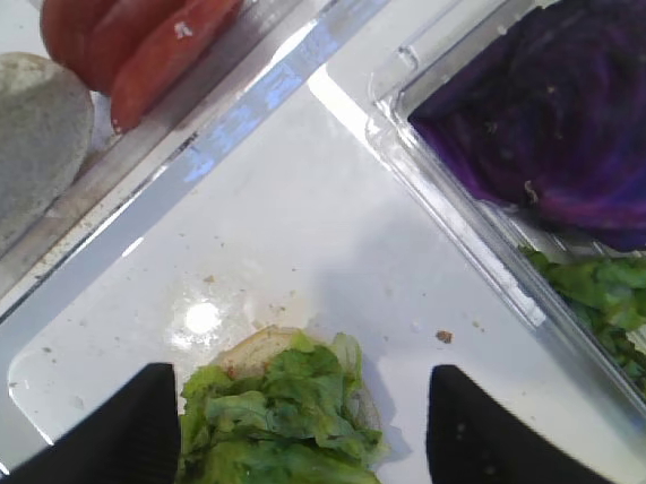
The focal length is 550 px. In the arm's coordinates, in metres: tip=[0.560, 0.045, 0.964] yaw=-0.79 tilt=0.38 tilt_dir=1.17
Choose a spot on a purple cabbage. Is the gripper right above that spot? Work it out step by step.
Purple cabbage: at (548, 124)
Where the gripper would land: (345, 316)
Gap right in the picture ≈ 0.077 m
Gap up in the picture ≈ 0.080 m
Picture right, in the arm's axes = (cos(yaw), sin(yaw)) = (cos(-0.79), sin(-0.79)) = (0.704, -0.710)
Picture up, in the arm's axes = (-sin(yaw), cos(yaw)) = (0.710, 0.704)
Move = gap right · picture right + gap up · picture up = 0.077 · (0.704, -0.710) + 0.080 · (0.710, 0.704) = (0.111, 0.002) m
Target = tip + move = (0.560, 0.045) + (0.111, 0.002) = (0.671, 0.047) m
Length of the move = √(0.111² + 0.002²) = 0.111 m
Lined up (within 0.02 m)? 0.111 ≥ 0.02, so no
